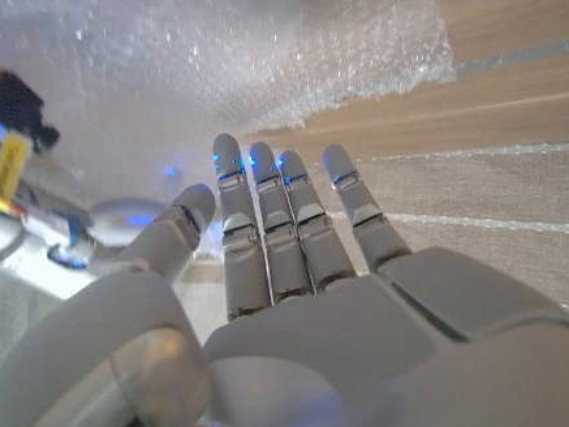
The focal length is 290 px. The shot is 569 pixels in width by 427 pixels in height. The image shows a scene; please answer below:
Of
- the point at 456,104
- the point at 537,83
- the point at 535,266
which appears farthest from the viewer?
the point at 535,266

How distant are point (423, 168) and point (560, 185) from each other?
0.594 feet

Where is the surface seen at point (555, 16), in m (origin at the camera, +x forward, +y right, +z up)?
(0.218, 0.182, 0.122)

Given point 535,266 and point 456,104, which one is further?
point 535,266

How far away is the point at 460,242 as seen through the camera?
20.32 inches

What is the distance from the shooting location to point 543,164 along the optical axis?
474 mm

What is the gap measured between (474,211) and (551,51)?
299 millimetres

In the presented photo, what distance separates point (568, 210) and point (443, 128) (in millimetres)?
226

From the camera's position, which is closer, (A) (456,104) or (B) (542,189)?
(A) (456,104)

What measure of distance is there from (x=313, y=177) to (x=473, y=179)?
28.4 centimetres

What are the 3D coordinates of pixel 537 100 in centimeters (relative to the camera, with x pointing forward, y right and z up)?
(33.8, 26.8, 11.0)

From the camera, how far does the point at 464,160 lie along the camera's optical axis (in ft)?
1.71

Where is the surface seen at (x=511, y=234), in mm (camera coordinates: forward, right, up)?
(487, 355, -33)

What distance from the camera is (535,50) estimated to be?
25.4 cm

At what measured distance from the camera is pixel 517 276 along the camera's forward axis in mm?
480

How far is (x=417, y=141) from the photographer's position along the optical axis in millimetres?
477

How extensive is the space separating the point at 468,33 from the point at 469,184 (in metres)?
0.34

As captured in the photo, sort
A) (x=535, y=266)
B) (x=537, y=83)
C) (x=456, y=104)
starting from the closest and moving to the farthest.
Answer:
1. (x=537, y=83)
2. (x=456, y=104)
3. (x=535, y=266)

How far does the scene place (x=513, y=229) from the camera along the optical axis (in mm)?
486

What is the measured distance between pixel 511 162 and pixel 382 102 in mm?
287

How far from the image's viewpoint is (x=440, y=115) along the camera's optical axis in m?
0.38

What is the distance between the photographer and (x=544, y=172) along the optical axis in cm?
47.3
